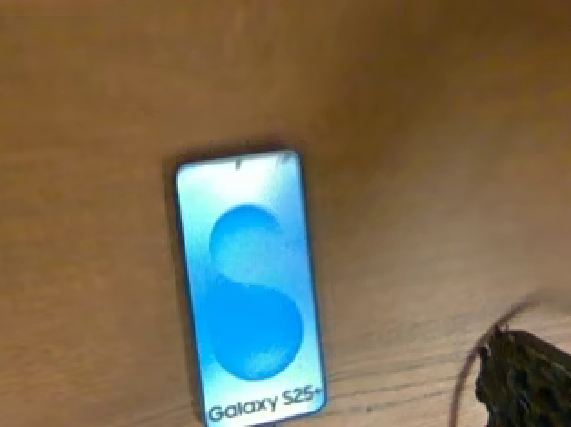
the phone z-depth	33.7 centimeters
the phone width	7.4 centimeters
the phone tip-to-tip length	15.7 centimeters
